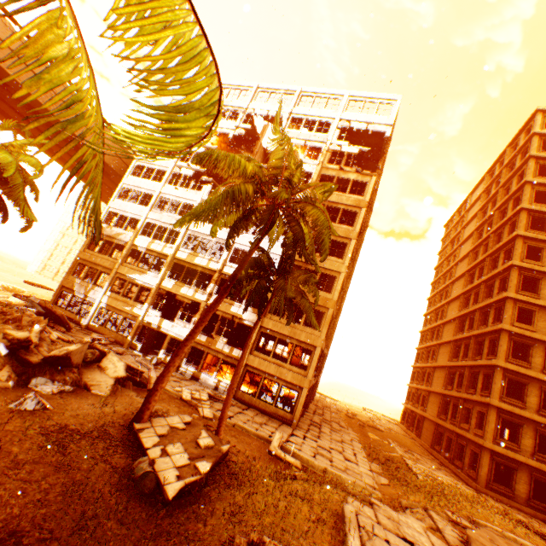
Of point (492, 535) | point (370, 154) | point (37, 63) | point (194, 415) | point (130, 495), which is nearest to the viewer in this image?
point (37, 63)

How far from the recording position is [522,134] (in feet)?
102

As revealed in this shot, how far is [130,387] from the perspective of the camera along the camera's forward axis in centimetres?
1319

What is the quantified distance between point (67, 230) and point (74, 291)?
2453 inches

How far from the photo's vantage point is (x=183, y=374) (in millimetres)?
21375

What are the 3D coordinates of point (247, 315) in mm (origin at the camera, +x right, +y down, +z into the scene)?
(-2009, 3372, 21797)

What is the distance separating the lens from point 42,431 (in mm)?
7449

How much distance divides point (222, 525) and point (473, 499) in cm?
1342

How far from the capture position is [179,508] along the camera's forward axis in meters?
7.04

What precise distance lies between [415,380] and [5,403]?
47.0 meters

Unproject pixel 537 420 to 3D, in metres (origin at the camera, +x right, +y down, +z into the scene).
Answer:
(19.75, 10.97, 20.36)

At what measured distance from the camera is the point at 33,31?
121 inches

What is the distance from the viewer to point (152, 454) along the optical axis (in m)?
8.21

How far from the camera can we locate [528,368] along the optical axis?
21828 mm

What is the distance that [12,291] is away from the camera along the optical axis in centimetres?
3203

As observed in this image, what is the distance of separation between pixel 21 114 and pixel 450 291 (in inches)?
2148

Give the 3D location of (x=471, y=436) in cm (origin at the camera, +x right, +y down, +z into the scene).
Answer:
(1615, 1331, 2223)

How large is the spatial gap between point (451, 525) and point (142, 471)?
11.9 meters

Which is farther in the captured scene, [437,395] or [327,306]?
[437,395]

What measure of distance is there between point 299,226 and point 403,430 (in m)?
41.0

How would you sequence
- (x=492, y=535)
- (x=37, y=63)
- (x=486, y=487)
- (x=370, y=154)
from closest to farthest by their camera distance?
(x=37, y=63)
(x=492, y=535)
(x=486, y=487)
(x=370, y=154)

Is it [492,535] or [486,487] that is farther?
[486,487]
